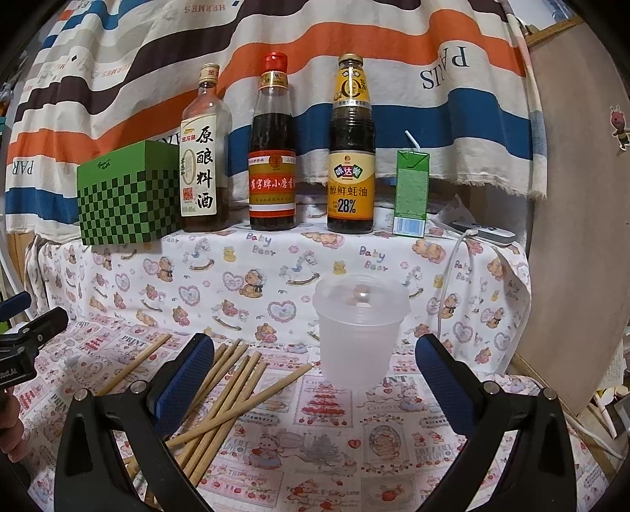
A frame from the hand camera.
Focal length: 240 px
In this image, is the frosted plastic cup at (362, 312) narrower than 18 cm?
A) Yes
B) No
A
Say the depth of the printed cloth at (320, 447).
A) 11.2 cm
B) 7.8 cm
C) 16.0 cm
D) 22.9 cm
C
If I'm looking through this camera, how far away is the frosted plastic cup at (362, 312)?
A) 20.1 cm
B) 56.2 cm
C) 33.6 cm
A
